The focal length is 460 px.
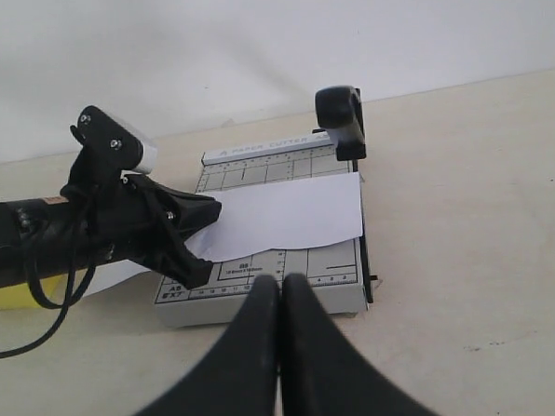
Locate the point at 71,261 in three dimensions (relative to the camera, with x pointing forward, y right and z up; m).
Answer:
(0.328, -0.144, -0.037)

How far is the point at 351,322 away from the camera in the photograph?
0.379 m

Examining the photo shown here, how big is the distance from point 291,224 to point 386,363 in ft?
0.470

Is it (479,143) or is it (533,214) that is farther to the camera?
(479,143)

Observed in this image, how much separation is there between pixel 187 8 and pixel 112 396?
1.489 ft

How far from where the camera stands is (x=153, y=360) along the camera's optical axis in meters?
0.400

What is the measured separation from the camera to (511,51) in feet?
1.891

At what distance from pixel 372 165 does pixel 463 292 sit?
19.9 centimetres

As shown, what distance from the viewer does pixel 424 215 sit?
0.449 metres

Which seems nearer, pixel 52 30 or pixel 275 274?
pixel 275 274

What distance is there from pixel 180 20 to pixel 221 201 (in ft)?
0.895

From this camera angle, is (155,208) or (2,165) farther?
(2,165)

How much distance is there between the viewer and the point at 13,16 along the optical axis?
615 millimetres

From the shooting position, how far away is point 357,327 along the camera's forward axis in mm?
374

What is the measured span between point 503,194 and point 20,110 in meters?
0.694

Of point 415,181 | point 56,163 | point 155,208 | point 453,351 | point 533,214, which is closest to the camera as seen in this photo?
point 453,351

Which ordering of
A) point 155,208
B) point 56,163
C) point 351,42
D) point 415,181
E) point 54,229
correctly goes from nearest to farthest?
1. point 54,229
2. point 155,208
3. point 415,181
4. point 351,42
5. point 56,163

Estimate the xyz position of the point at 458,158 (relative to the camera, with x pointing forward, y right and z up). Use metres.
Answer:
(0.500, 0.197, 0.054)

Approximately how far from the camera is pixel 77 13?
0.603 m

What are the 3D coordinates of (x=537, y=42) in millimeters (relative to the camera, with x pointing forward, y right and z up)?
(565, 325, 207)

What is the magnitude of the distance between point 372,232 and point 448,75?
28.9 cm

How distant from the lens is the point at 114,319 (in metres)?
0.447

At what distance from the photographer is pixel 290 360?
0.090m
